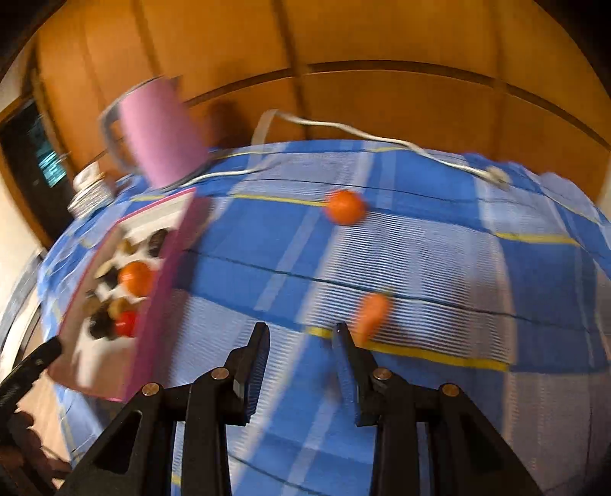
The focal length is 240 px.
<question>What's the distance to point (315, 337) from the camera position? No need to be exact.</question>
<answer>7 inches.</answer>
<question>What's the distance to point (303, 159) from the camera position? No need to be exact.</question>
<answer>15 inches.</answer>
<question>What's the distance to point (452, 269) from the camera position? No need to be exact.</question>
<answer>7 inches.</answer>
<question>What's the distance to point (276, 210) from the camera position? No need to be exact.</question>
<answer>11 inches.</answer>
